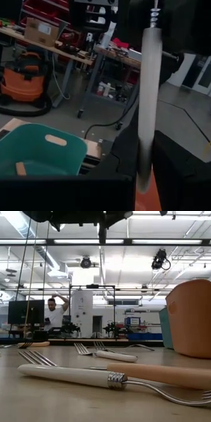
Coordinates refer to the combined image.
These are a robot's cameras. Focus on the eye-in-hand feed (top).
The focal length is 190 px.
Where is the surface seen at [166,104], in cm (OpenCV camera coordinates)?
(153.5, -3.6, 459.9)

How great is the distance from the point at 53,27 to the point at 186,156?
264.6cm

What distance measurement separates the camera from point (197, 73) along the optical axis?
515.8cm

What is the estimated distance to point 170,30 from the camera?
8.6 cm

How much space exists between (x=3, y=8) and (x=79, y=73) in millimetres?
1834

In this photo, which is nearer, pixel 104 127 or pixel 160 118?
pixel 104 127

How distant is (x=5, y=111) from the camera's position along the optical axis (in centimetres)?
225.6

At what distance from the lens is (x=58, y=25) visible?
2661 millimetres

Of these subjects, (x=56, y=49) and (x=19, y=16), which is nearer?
(x=56, y=49)

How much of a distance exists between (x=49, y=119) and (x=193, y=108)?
389.6 cm

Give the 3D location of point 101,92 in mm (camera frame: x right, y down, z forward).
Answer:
(-56, -199, 2909)

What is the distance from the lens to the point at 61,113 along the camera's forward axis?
2657 mm

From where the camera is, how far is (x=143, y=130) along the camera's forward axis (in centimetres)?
9.4

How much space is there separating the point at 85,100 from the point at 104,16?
8.509 ft

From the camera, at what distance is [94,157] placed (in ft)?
2.133

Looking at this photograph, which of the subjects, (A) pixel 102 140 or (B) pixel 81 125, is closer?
(A) pixel 102 140

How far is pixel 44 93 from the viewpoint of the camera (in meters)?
2.702
